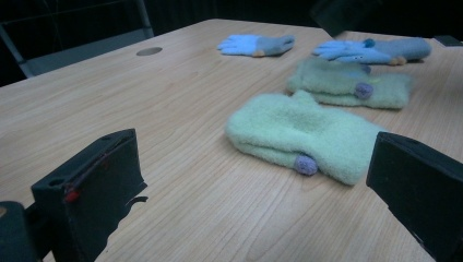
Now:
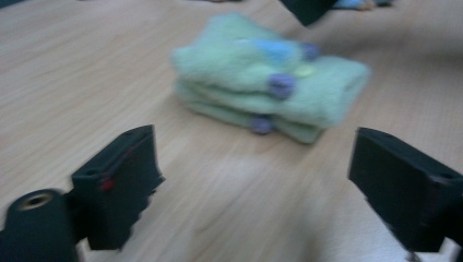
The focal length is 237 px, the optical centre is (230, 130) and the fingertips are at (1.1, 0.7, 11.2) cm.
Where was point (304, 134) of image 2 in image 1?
[348, 175]
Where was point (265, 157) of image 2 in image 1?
[311, 195]
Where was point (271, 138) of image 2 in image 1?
[316, 178]
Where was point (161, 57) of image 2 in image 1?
[210, 102]
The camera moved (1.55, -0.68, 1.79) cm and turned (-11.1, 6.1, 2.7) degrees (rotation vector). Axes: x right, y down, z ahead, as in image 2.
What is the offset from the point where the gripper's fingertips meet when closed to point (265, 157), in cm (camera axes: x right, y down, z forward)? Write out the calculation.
In image 1: (311, 195)
Lens distortion: small
With the camera's turn undone = (311, 195) rotated by (11.1, -6.1, -2.7) degrees = (283, 143)
Shift in x = 283 - 265 = 18 px
Pixels from centre = 283 - 230 = 53 px
Depth = (focal length * move right - pixels from centre * move ahead) / shift = (237 * 1.55 - 53 * 1.79) / 18 = (367.35 - 94.87) / 18 = 272.48 / 18 = 15.1 cm
Right of the camera = (x - centre x) * depth / focal length = (265 - 230) * 15.1 / 237 = 2.2 cm
Down from the camera = (y - centre y) * depth / focal length = (157 - 130) * 15.1 / 237 = 1.7 cm
From the fingertips = (right, down, depth) - fingertips = (2.2, 1.7, 15.1) - (1.1, 0.7, 11.2) = (1.1, 1.0, 3.9) cm
Would the fingertips close on that exact spot? no
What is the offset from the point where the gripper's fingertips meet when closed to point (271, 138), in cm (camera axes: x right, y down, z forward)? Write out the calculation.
In image 1: (316, 178)
Lens distortion: small
With the camera's turn undone = (316, 178) rotated by (11.1, -6.1, -2.7) degrees = (288, 127)
Shift in x = 288 - 271 = 17 px
Pixels from centre = 288 - 230 = 58 px
Depth = (focal length * move right - pixels from centre * move ahead) / shift = (237 * 1.55 - 58 * 1.79) / 17 = (367.35 - 103.82) / 17 = 263.53 / 17 = 15.5 cm
Right of the camera = (x - centre x) * depth / focal length = (271 - 230) * 15.5 / 237 = 2.7 cm
Down from the camera = (y - centre y) * depth / focal length = (138 - 130) * 15.5 / 237 = 0.5 cm
From the fingertips = (right, down, depth) - fingertips = (2.7, 0.5, 15.5) - (1.1, 0.7, 11.2) = (1.6, -0.2, 4.3) cm
Would the fingertips close on that exact spot? no
